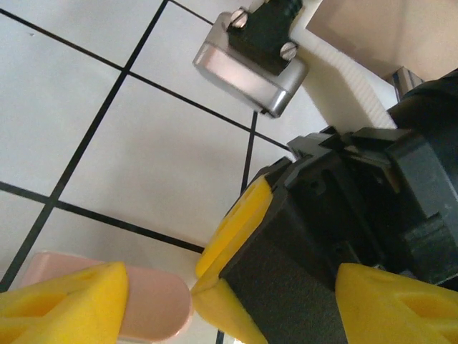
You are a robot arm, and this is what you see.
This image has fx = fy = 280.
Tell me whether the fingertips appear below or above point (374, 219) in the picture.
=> below
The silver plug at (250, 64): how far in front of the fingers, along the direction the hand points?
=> 0.041 m
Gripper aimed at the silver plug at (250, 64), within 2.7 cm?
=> no
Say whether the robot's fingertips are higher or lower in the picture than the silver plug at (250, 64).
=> lower
